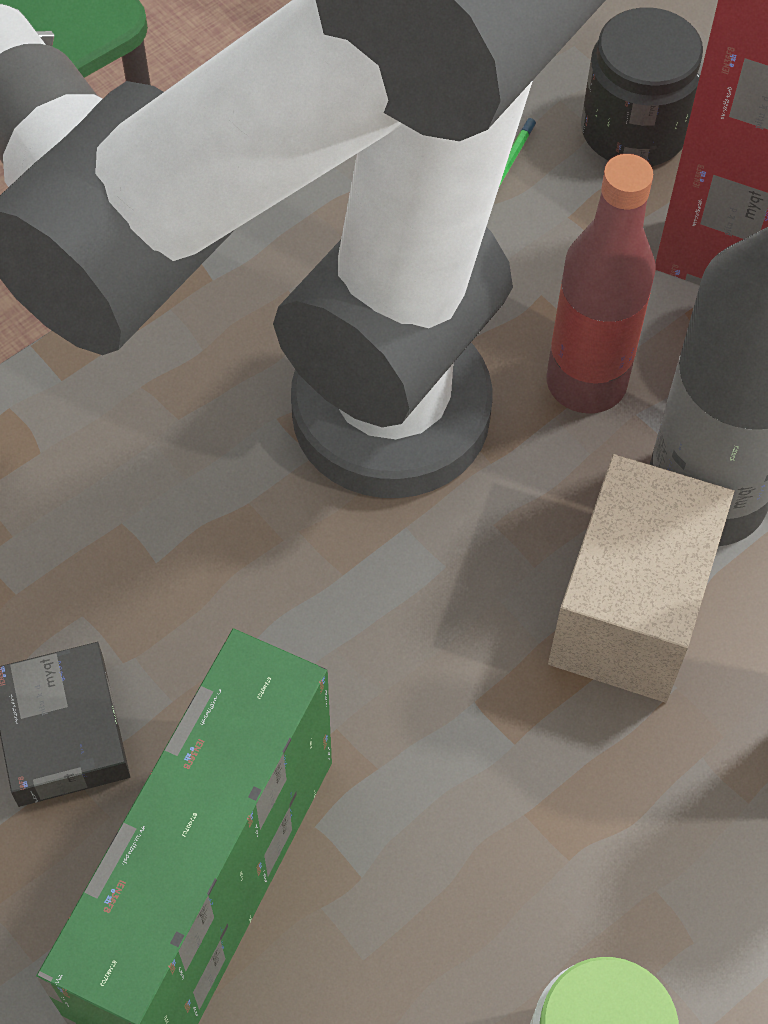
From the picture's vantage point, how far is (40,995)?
1.058 metres

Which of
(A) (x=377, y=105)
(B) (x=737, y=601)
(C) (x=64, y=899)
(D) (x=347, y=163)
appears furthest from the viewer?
(D) (x=347, y=163)

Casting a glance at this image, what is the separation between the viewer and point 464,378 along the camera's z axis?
123.5 centimetres

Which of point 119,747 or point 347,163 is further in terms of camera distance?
point 347,163

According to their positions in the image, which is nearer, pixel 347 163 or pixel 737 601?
pixel 737 601

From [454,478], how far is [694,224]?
0.257 m

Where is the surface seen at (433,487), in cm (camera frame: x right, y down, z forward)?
(3.5, -1.7, 122.3)

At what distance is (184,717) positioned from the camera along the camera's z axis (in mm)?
983

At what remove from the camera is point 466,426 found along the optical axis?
3.990 feet

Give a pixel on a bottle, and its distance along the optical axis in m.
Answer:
(604,294), 1.140 m

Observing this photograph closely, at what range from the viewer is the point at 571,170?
137.3cm

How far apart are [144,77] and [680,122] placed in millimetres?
860

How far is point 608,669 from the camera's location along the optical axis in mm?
1141

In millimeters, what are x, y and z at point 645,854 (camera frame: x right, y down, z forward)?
(166, 217, 1104)

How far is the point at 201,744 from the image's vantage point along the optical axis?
0.975 meters

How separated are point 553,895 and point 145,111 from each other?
53.5 cm

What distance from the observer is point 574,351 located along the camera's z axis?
47.42 inches

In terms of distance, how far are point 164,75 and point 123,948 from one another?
5.954ft
